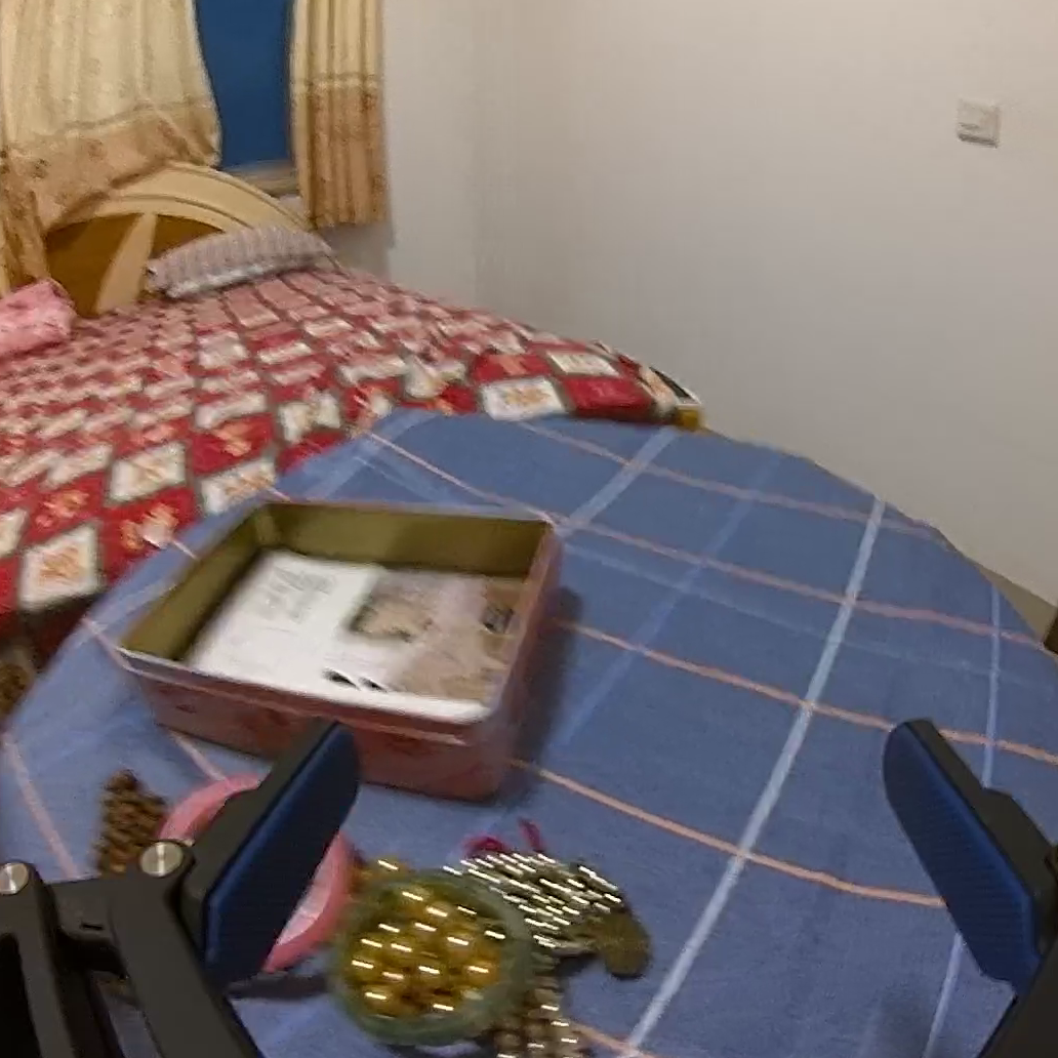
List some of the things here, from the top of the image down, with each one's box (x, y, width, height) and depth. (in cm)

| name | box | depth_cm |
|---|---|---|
| white light switch | [957, 99, 44, 48] | 89.2 |
| striped pillow | [147, 227, 192, 73] | 154.9 |
| white paper booklet | [187, 551, 300, 171] | 32.2 |
| brown pine cone | [93, 769, 74, 105] | 17.5 |
| pink ring | [161, 775, 191, 196] | 16.3 |

